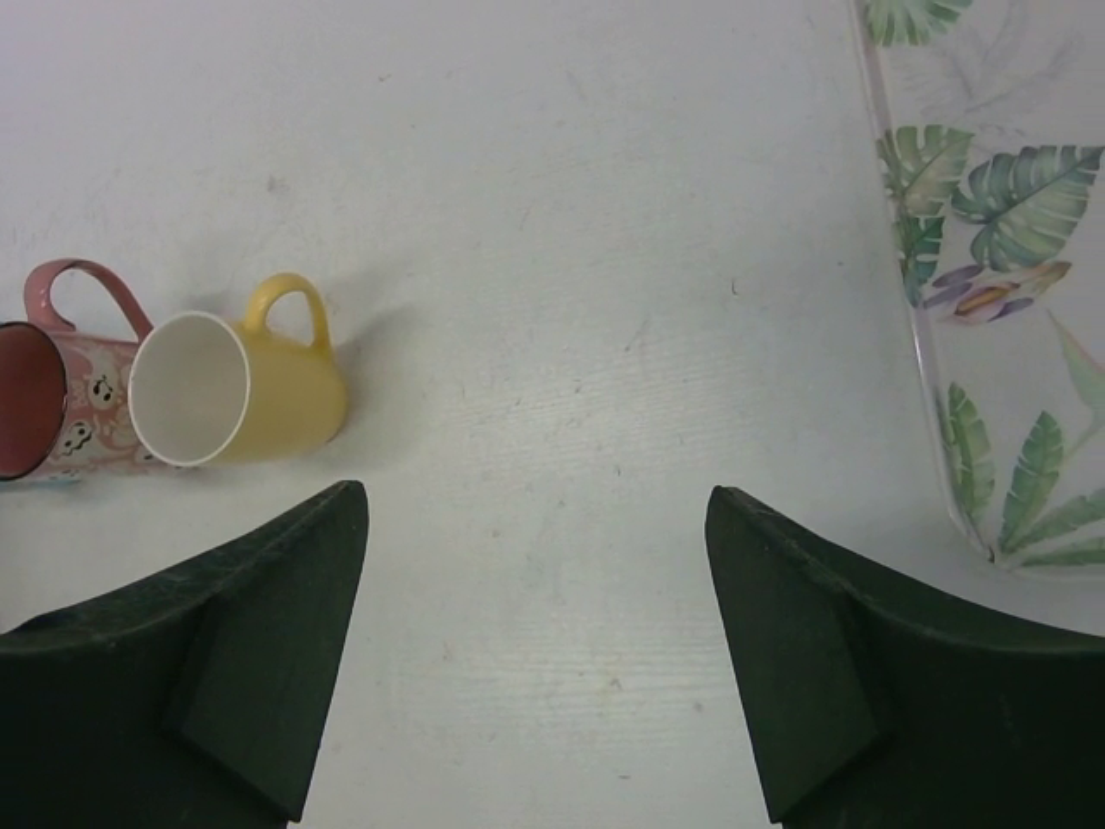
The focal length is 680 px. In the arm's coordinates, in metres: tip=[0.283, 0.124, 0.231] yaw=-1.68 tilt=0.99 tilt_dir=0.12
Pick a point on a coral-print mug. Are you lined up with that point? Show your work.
Coral-print mug: pixel (66, 427)
Spot straight below the gripper: (678, 481)
Error right in the picture ≈ -0.304 m
Error up in the picture ≈ 0.025 m
Picture right, in the arm's axes = (cos(yaw), sin(yaw)) = (cos(-1.68), sin(-1.68)) = (-0.109, -0.994)
Picture up, in the arm's axes = (-sin(yaw), cos(yaw)) = (0.994, -0.109)
Move = error right × picture right + error up × picture up = -0.304 × (-0.109, -0.994) + 0.025 × (0.994, -0.109) = (0.058, 0.299) m
Goal = tip + move = (0.283, 0.124) + (0.058, 0.299) = (0.341, 0.423) m
Length of the move = √(0.058² + 0.299²) = 0.305 m
Lined up (within 0.02 m)? 0.305 ≥ 0.02, so no
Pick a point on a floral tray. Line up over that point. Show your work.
Floral tray: pixel (985, 87)
Spot straight below the gripper: (678, 481)
Error right in the picture ≈ 0.150 m
Error up in the picture ≈ 0.190 m
Picture right, in the arm's axes = (cos(yaw), sin(yaw)) = (cos(-1.68), sin(-1.68)) = (-0.109, -0.994)
Picture up, in the arm's axes = (-sin(yaw), cos(yaw)) = (0.994, -0.109)
Move = error right × picture right + error up × picture up = 0.150 × (-0.109, -0.994) + 0.190 × (0.994, -0.109) = (0.173, -0.170) m
Goal = tip + move = (0.283, 0.124) + (0.173, -0.170) = (0.456, -0.046) m
Length of the move = √(0.173² + (-0.170)²) = 0.243 m
Lined up before moving (within 0.02 m)? 0.243 ≥ 0.02, so no
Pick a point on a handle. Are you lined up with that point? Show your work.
Handle: pixel (44, 315)
Spot straight below the gripper: (678, 481)
Error right in the picture ≈ -0.331 m
Error up in the picture ≈ 0.088 m
Picture right, in the arm's axes = (cos(yaw), sin(yaw)) = (cos(-1.68), sin(-1.68)) = (-0.109, -0.994)
Picture up, in the arm's axes = (-sin(yaw), cos(yaw)) = (0.994, -0.109)
Move = error right × picture right + error up × picture up = -0.331 × (-0.109, -0.994) + 0.088 × (0.994, -0.109) = (0.124, 0.319) m
Goal = tip + move = (0.283, 0.124) + (0.124, 0.319) = (0.407, 0.443) m
Length of the move = √(0.124² + 0.319²) = 0.342 m
Lined up (within 0.02 m)? 0.342 ≥ 0.02, so no
